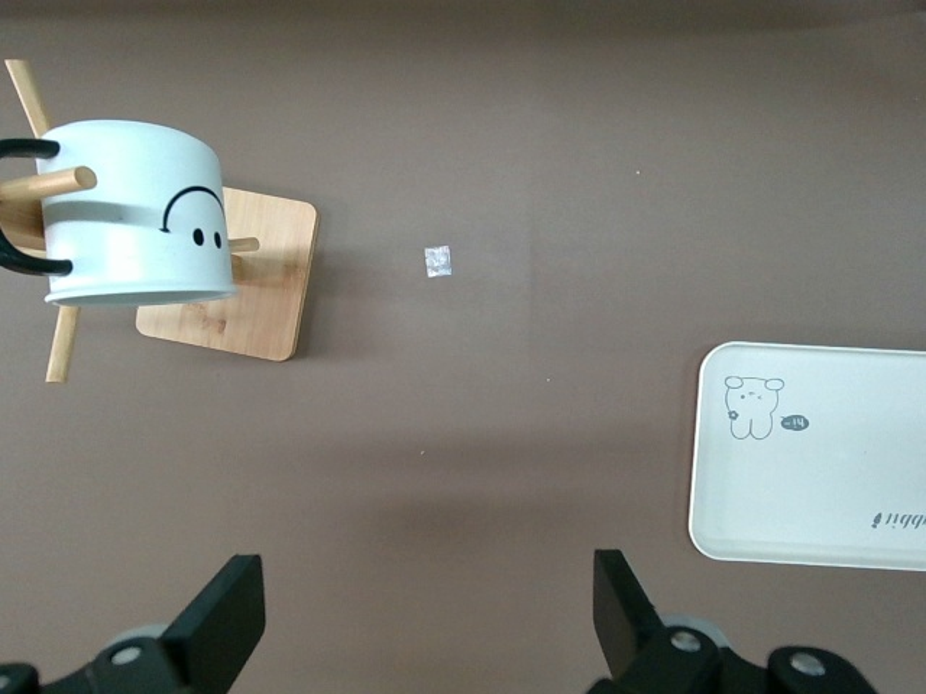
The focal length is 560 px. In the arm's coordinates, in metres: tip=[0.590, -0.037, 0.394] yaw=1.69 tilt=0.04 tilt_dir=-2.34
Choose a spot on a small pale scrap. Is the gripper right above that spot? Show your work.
Small pale scrap: at (439, 262)
Spot straight below the gripper: (469, 393)
Offset right in the image ≈ -0.028 m
Offset up in the image ≈ 0.131 m
Image right, in the arm's axes = (cos(yaw), sin(yaw)) = (cos(1.69), sin(1.69)) = (-0.119, 0.993)
Image up, in the arm's axes = (-sin(yaw), cos(yaw)) = (-0.993, -0.119)
Move = offset right · image right + offset up · image up = -0.028 · (-0.119, 0.993) + 0.131 · (-0.993, -0.119) = (-0.127, -0.043) m
Target = tip + move = (0.590, -0.037) + (-0.127, -0.043) = (0.463, -0.080) m
Length of the move = √((-0.127)² + (-0.043)²) = 0.134 m
Lined up (within 0.02 m)? 0.134 ≥ 0.02, so no
